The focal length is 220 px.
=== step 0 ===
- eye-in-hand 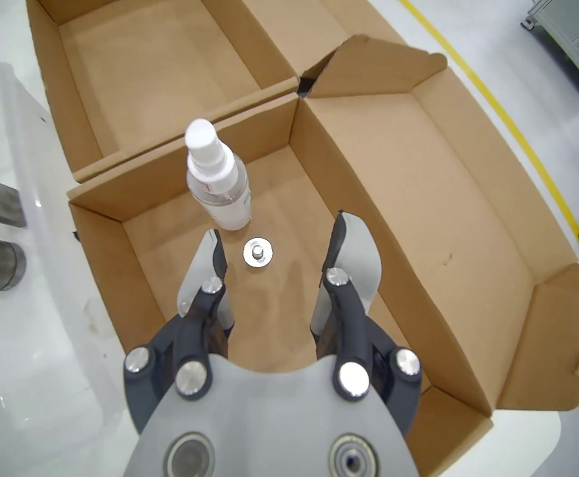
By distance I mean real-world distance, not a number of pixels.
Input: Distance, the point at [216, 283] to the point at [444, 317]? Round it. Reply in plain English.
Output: The distance is about 7 inches.
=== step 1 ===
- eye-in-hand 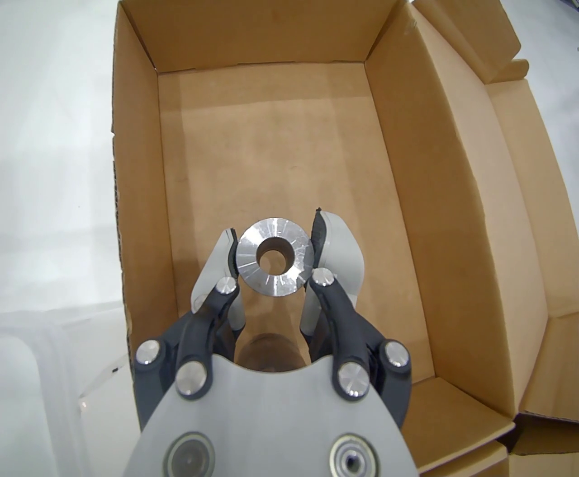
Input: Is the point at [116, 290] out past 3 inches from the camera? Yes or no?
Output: yes
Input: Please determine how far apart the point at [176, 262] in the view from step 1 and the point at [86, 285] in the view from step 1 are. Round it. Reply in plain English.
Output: Roughly 3 inches.
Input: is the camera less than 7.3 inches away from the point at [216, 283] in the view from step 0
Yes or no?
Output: yes
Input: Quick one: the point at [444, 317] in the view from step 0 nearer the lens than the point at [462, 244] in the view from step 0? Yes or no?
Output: yes
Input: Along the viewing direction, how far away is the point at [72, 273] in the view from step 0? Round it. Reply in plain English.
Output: The point at [72, 273] in the view from step 0 sits about 8 inches away.
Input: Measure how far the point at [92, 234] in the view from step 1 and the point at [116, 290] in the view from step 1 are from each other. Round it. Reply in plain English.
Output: Just about 2 inches.
